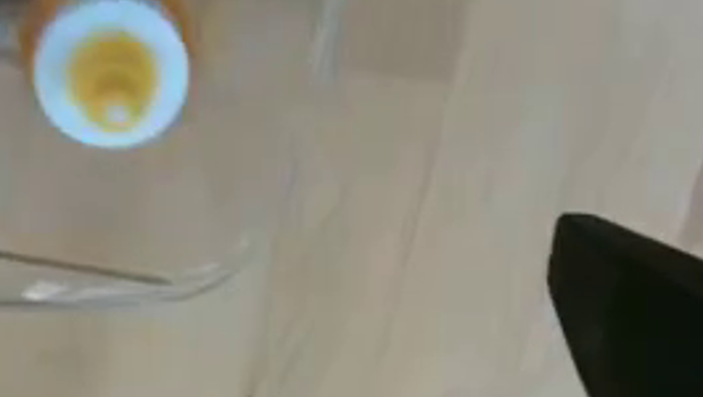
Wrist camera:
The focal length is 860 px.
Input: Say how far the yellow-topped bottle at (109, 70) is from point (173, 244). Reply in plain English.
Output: The direct distance between the yellow-topped bottle at (109, 70) and point (173, 244) works out to 105 mm.
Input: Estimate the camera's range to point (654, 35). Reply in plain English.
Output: The camera depth at point (654, 35) is 275 mm.
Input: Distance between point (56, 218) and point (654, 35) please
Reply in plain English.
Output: distance from point (56, 218) to point (654, 35) is roughly 188 mm
